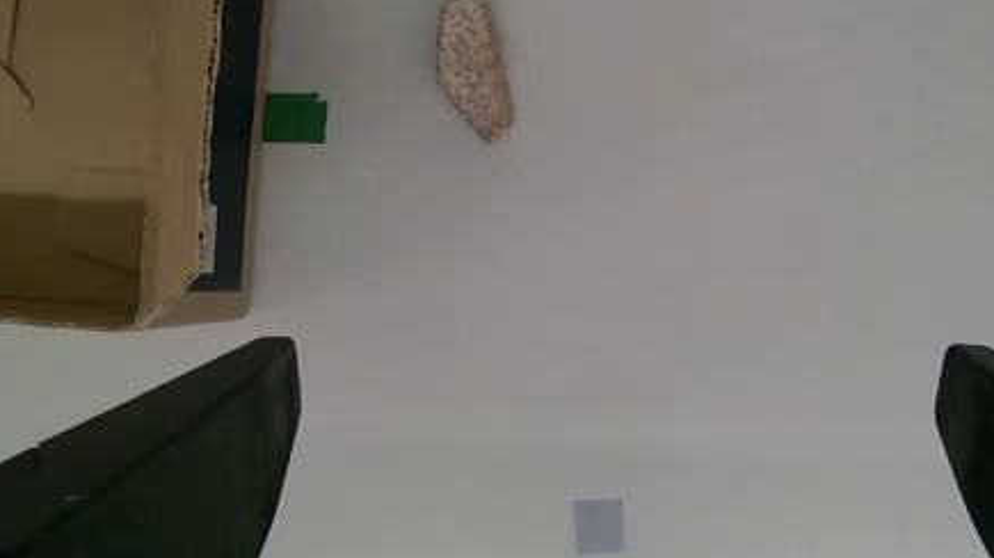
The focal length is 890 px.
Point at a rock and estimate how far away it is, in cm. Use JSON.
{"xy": [469, 58], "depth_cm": 40.9}
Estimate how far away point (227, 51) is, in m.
0.391
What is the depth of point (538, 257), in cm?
42.8
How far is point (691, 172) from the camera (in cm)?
42.6
